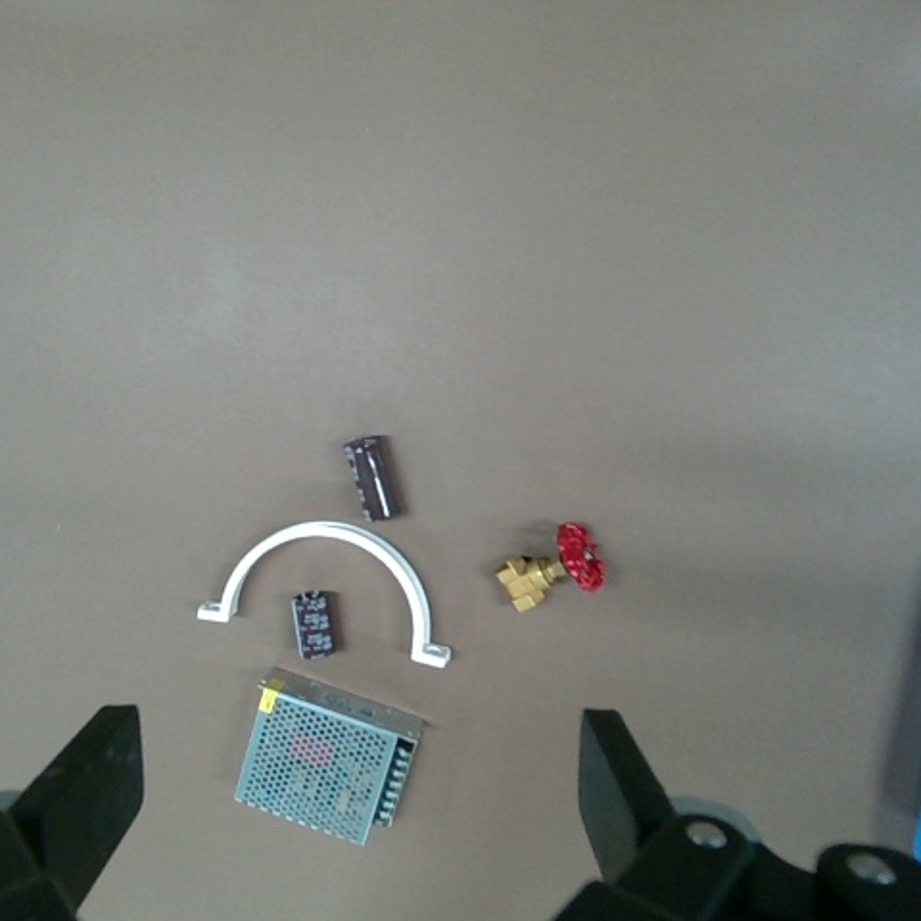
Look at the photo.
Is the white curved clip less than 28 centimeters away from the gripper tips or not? no
